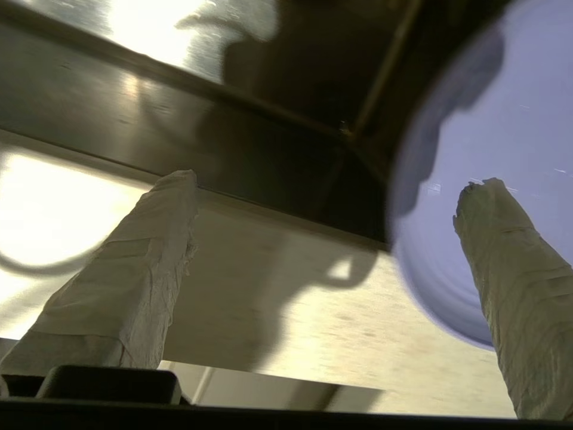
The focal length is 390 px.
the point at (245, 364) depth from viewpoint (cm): 23.3
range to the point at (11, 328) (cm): 18.9
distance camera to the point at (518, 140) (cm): 19.5
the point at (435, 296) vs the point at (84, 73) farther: point at (84, 73)
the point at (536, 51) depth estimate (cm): 17.2
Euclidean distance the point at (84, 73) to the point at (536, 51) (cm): 32.7
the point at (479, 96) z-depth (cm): 17.8
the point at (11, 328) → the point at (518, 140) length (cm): 27.3
